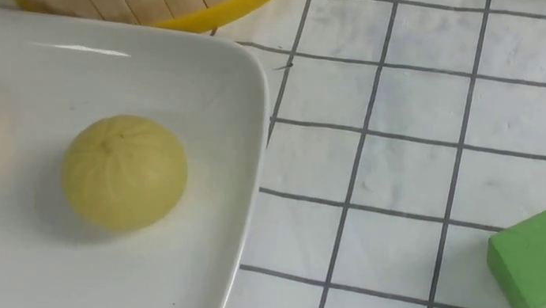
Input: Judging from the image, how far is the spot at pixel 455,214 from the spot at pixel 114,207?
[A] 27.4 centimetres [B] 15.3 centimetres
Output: B
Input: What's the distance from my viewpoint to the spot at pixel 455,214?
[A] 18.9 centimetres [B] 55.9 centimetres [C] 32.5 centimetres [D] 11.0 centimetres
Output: C
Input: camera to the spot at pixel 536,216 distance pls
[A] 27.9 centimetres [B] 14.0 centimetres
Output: A
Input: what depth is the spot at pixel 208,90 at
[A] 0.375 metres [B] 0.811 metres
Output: A
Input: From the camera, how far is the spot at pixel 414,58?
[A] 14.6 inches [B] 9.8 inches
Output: A
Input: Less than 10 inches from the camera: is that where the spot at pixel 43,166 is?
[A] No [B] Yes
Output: A
